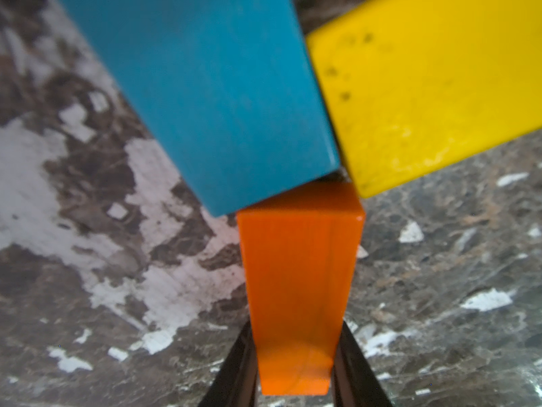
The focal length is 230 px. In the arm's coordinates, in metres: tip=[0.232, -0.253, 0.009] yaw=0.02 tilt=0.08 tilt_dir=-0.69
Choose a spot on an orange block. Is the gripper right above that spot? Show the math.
Orange block: at (300, 282)
Where the gripper would land: (295, 332)
Gap right in the picture ~ 0.001 m
Gap up in the picture ~ 0.043 m
Picture right, in the arm's axes = (cos(yaw), sin(yaw)) = (cos(0.02), sin(0.02)) = (1.000, 0.020)
Picture up, in the arm's axes = (-sin(yaw), cos(yaw)) = (-0.020, 1.000)
Move = gap right * picture right + gap up * picture up = 0.001 * (1.000, 0.020) + 0.043 * (-0.020, 1.000) = (0.000, 0.043) m
New position = tip + move = (0.232, -0.253) + (0.000, 0.043) = (0.232, -0.210) m
Distance to move = sqrt(0.000**2 + 0.043**2) = 0.043 m
Lined up (within 0.02 m)? 0.043 >= 0.02, so no
